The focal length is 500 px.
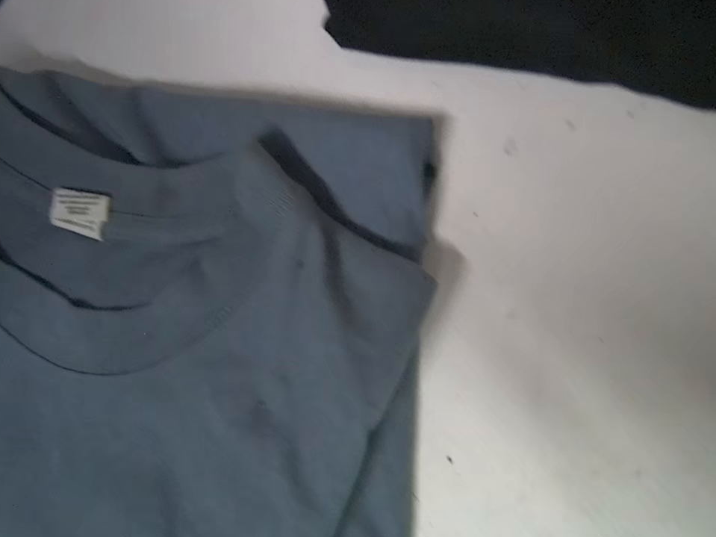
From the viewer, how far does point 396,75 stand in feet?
0.684

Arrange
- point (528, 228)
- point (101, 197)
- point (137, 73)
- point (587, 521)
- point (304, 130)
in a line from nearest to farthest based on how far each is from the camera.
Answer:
point (587, 521), point (528, 228), point (304, 130), point (101, 197), point (137, 73)

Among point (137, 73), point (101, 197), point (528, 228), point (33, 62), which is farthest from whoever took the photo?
point (33, 62)

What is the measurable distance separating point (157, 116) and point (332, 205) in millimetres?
96

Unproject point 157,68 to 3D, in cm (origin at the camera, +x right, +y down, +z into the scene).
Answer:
(-9.2, -8.7, 25.4)

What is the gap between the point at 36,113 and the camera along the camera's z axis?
9.82 inches

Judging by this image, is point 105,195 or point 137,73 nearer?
point 105,195

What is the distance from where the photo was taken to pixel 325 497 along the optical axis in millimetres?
169

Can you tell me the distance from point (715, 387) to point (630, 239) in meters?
0.052

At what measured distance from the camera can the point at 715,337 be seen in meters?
0.149

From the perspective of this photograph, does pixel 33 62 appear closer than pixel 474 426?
No

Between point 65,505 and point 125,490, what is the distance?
0.097ft

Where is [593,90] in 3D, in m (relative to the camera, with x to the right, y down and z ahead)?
(0.086, -0.060, 0.177)

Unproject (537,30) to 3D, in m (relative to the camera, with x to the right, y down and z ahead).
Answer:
(0.065, -0.079, 0.178)

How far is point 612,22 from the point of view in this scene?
0.167 m

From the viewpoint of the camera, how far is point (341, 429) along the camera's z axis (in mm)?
171

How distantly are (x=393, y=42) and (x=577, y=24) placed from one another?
0.230 ft

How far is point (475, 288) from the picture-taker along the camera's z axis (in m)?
0.182

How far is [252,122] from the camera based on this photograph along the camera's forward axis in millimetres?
215

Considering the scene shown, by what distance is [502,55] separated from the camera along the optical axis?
18.7 centimetres

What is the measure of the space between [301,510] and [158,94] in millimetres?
177

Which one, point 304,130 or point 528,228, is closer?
point 528,228
